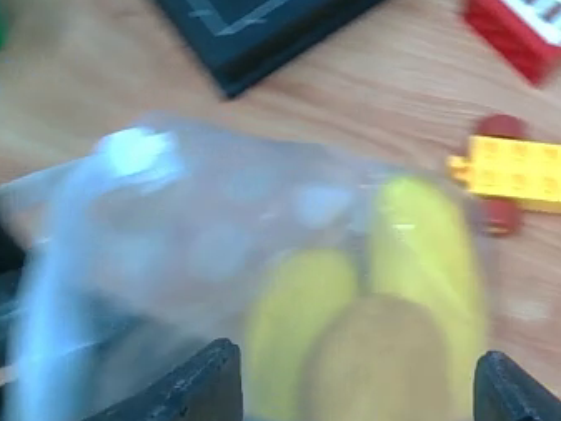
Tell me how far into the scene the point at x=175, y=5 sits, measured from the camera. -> Close to 397 millimeters.
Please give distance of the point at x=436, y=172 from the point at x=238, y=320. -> Looks like 142 millimeters.
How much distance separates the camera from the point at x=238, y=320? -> The depth is 332 millimeters.
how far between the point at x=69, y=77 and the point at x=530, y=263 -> Just about 279 millimeters.
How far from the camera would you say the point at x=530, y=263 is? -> Looks like 373 millimeters.
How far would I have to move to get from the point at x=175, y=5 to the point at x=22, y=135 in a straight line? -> I get 113 millimeters.
